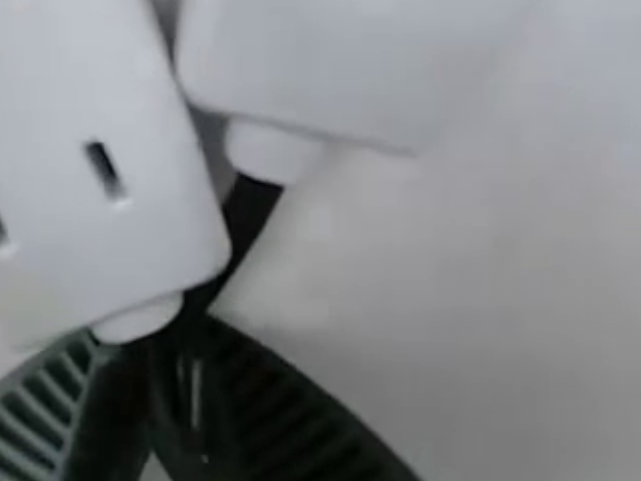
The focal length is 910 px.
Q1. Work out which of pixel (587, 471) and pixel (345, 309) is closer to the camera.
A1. Pixel (345, 309) is closest.

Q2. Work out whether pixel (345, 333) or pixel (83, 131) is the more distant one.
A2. I'd go with pixel (345, 333).

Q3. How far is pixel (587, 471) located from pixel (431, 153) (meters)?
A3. They're about 0.072 meters apart.

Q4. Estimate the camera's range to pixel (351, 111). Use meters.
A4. Pixel (351, 111) sits about 0.083 meters away.

